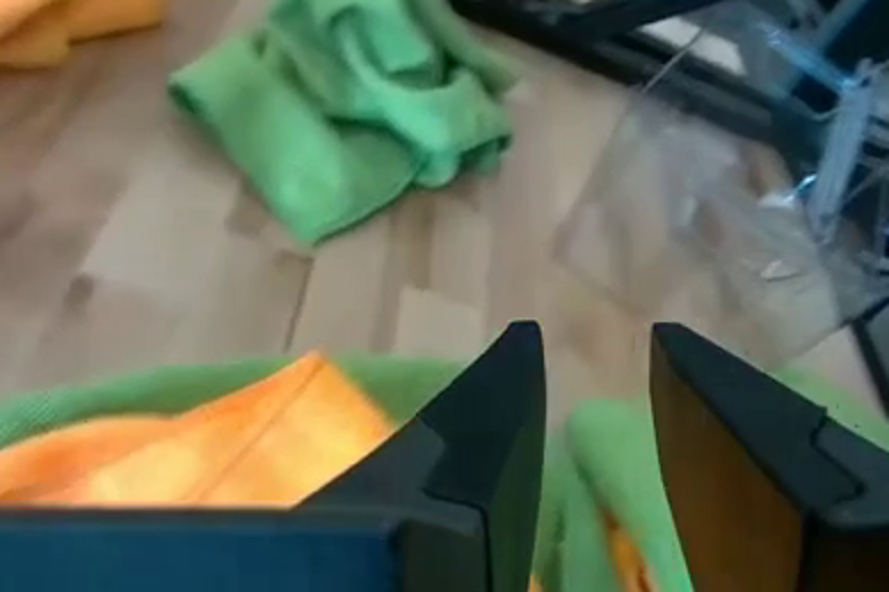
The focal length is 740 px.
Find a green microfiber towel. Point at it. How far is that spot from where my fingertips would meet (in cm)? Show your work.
Where the fingertips would meet: at (600, 354), depth ≈ 11.0 cm
Green microfiber towel: at (346, 94), depth ≈ 40.4 cm
Forward = object depth - fingertip depth = 40.4 - 11.0 = 29.4 cm
Right of the fingertips ≈ -11.1 cm
Down from the fingertips ≈ -9.0 cm
Straight-line distance = √(forward² + right² + down²) = √(29.4² + (-11.1)² + (-9.0)²) = 32.7 cm
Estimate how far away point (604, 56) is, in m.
0.600
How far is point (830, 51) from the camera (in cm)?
61.9
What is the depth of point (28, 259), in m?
0.289
